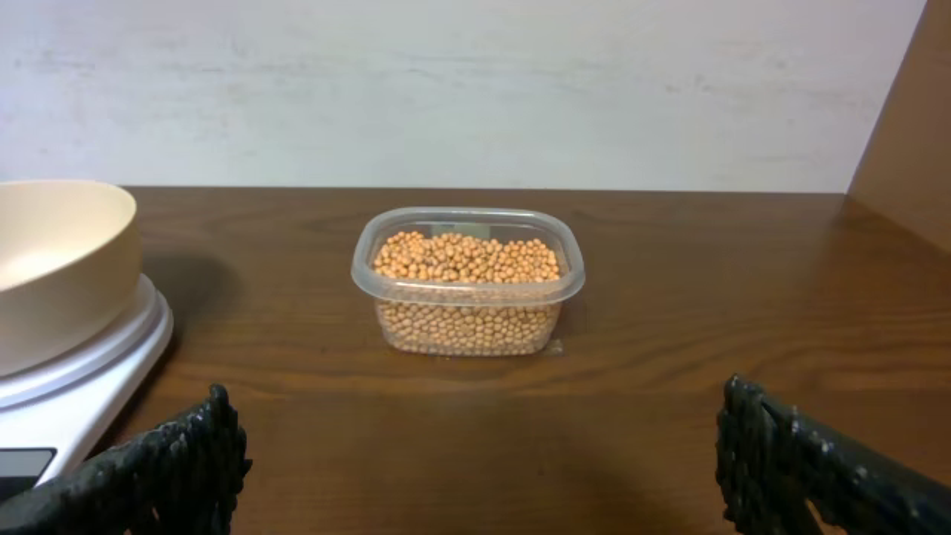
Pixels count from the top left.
> If I poke the bowl @ [83, 266] on its right side, will it slide toward the centre of the photo?
no
> If this photo were cut into a left photo and a right photo, which one, left or right, would the scale @ [64, 399] mostly fit into?
left
